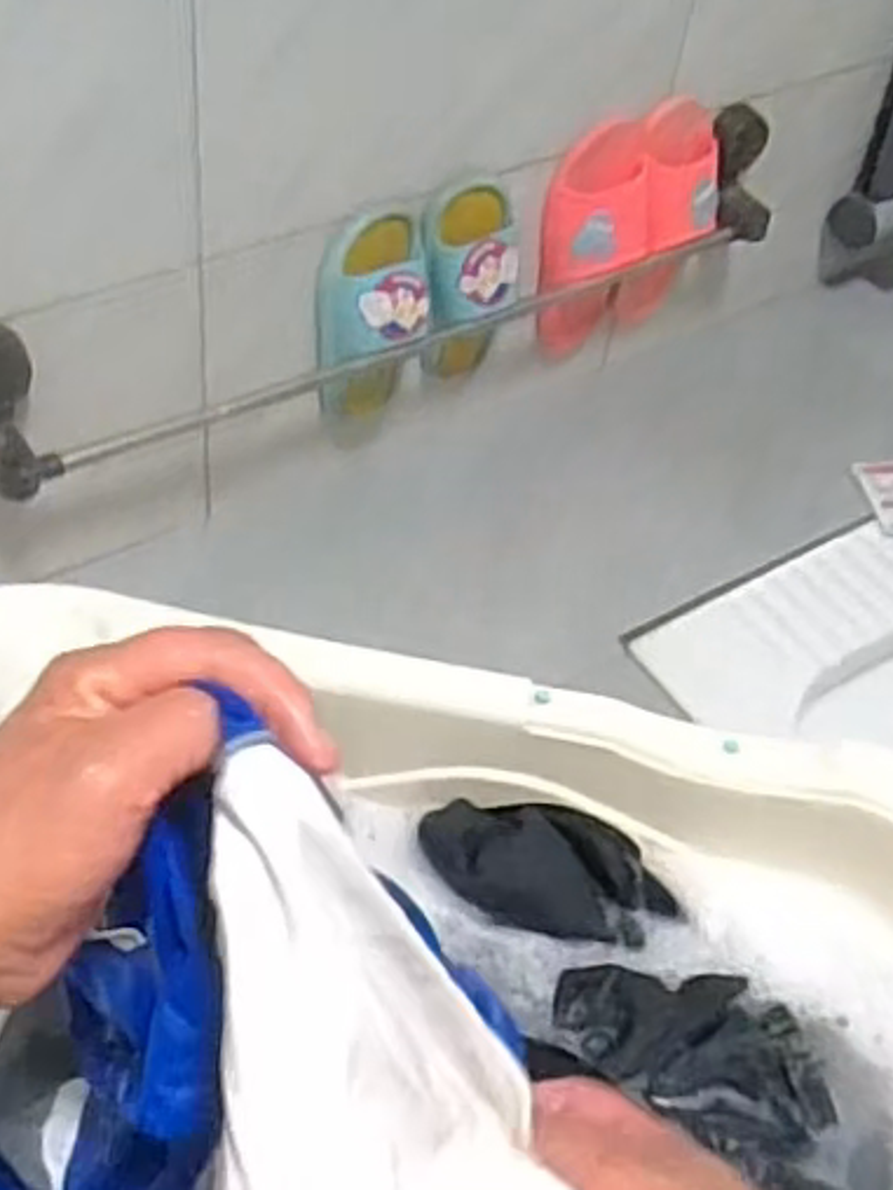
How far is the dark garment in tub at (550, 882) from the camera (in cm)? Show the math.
Opposite edges: (416, 839), (679, 904)
Physical size ≈ 17.2 cm
Size in the image = √((679 − 416)² + (904 − 839)²) = 271 px
Focal length ≈ 1330 px
Depth = focal length × physical size ÷ size in the image = 1330 × 17.2 ÷ 271 = 84.4 cm
